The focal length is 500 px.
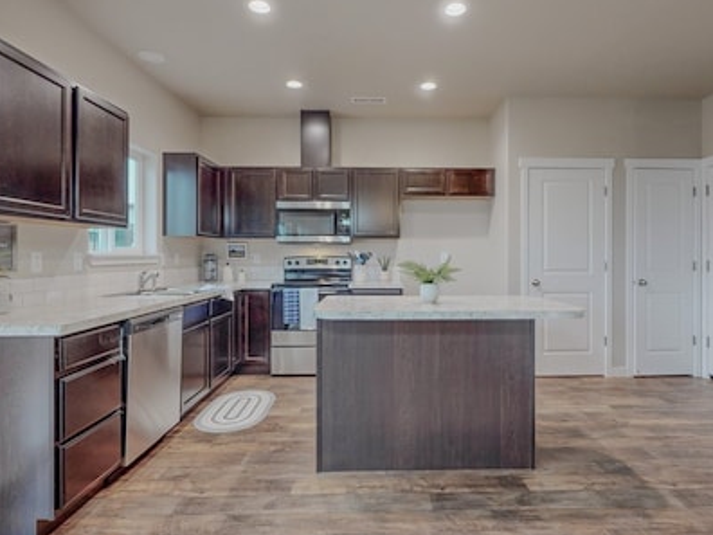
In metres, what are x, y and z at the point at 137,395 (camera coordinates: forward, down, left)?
(2.97, 0.73, 1.25)

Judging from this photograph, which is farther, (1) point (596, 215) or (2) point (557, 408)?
(1) point (596, 215)

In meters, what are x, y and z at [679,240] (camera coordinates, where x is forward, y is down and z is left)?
(4.80, -0.27, -3.23)

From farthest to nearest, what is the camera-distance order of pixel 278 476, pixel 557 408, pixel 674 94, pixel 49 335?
pixel 674 94
pixel 557 408
pixel 278 476
pixel 49 335

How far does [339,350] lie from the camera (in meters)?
2.82

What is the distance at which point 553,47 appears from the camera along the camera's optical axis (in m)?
3.65

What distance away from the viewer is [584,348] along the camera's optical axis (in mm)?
4886

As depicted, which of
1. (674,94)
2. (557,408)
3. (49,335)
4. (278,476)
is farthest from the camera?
(674,94)

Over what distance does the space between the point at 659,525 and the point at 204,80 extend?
4.54 metres

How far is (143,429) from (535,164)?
4.01 meters

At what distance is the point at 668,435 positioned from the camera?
10.8 ft

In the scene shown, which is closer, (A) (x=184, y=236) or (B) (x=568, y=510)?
(B) (x=568, y=510)

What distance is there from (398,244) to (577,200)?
1.94 metres

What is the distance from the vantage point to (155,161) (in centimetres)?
459

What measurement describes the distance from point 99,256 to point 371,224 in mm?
2667

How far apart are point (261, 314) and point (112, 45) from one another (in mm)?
2645

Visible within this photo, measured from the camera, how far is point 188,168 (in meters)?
4.72

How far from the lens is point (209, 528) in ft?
7.61

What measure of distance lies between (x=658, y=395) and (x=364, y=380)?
116 inches

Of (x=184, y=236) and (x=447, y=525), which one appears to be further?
(x=184, y=236)

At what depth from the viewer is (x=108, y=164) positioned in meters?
3.17

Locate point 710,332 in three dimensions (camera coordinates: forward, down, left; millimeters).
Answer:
(4747, 637, -3487)

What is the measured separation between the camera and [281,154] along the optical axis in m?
5.68
